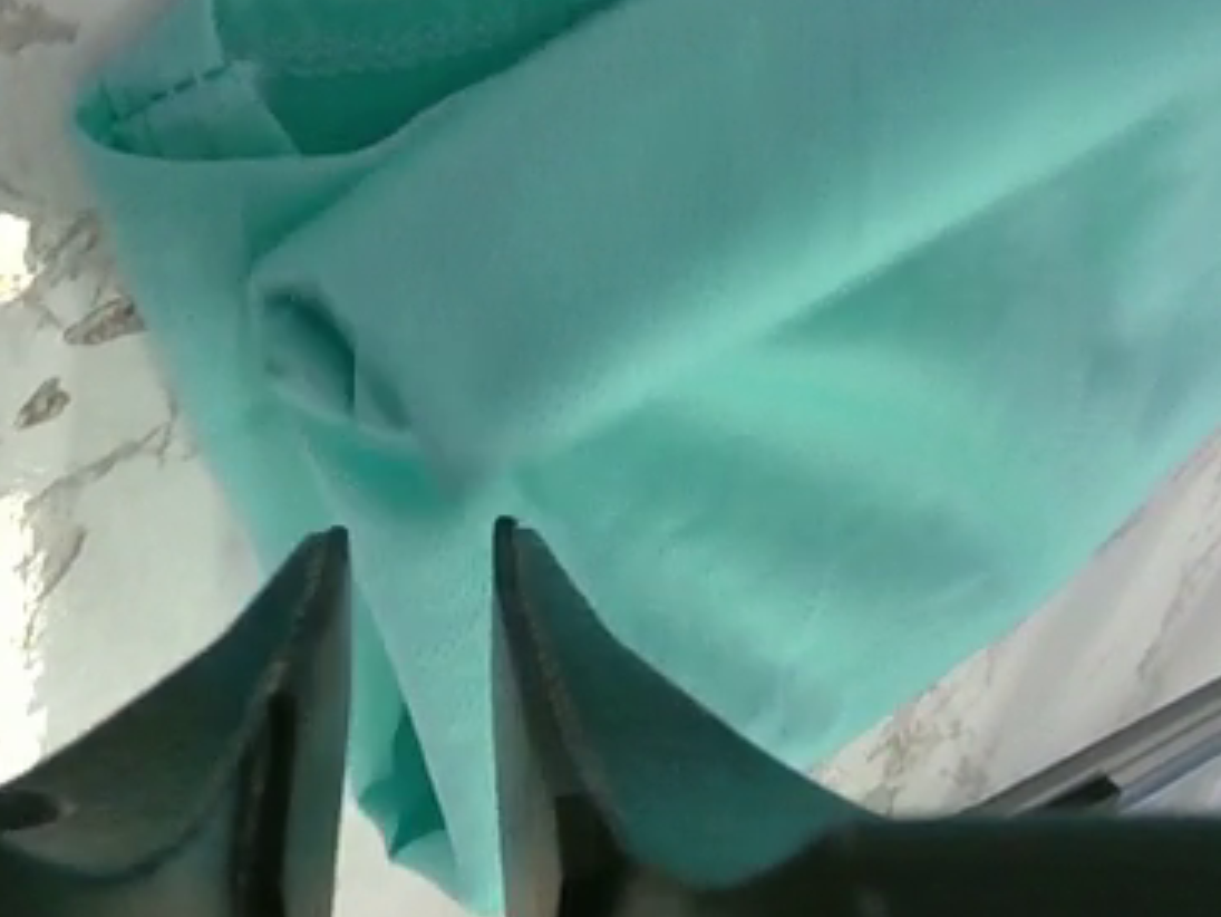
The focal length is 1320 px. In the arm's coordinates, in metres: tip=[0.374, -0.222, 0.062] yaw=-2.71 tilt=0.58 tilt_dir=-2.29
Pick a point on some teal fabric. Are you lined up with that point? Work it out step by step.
Teal fabric: at (801, 245)
Going straight down, the gripper lands at: (313, 428)
Offset right in the picture ≈ 0.055 m
Offset up in the picture ≈ 0.023 m
Picture right, in the arm's axes = (cos(yaw), sin(yaw)) = (cos(-2.71), sin(-2.71)) = (-0.908, -0.418)
Picture up, in the arm's axes = (-sin(yaw), cos(yaw)) = (0.418, -0.908)
Move = offset right · picture right + offset up · picture up = 0.055 · (-0.908, -0.418) + 0.023 · (0.418, -0.908) = (-0.040, -0.044) m
Goal = tip + move = (0.374, -0.222) + (-0.040, -0.044) = (0.334, -0.266) m
Distance to move = √((-0.040)² + (-0.044)²) = 0.059 m
Lined up (within 0.02 m)? 0.059 ≥ 0.02, so no
